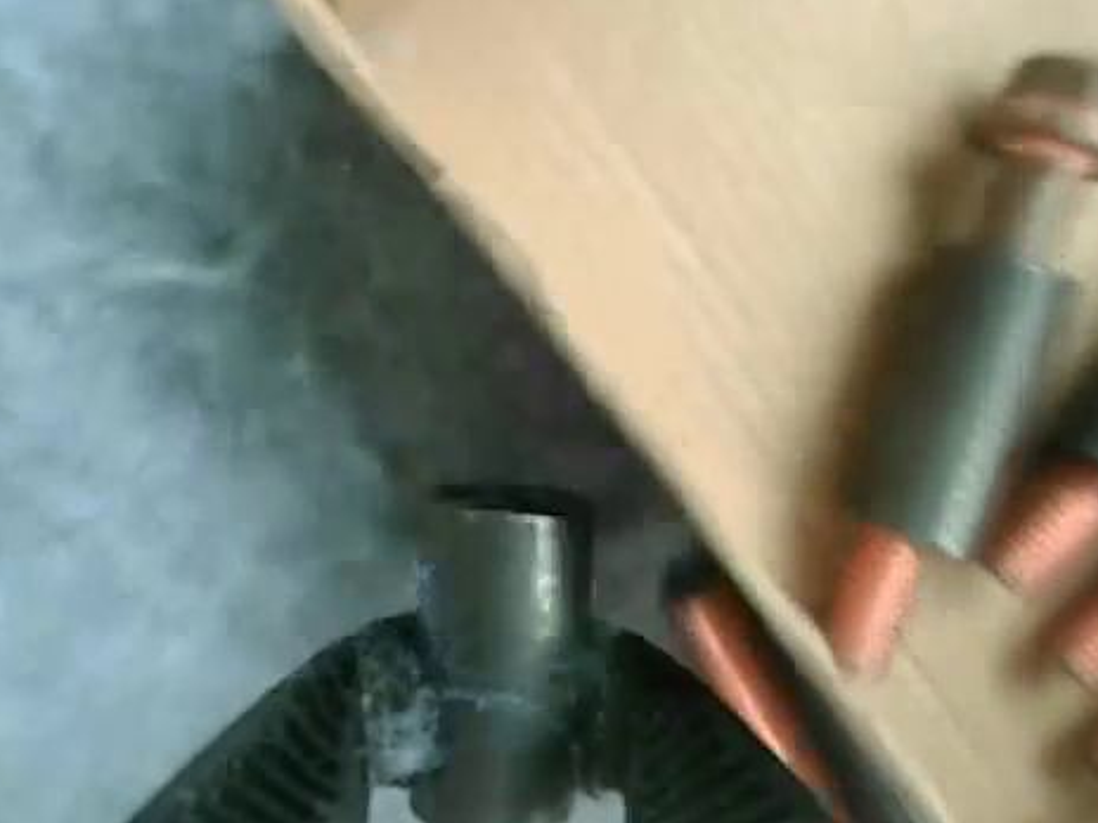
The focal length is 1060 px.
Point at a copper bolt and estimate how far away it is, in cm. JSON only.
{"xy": [1075, 504], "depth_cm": 12.9}
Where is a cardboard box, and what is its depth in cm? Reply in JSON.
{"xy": [685, 93], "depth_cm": 12.4}
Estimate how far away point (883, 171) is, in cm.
12.8
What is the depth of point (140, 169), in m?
0.123
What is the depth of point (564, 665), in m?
0.108
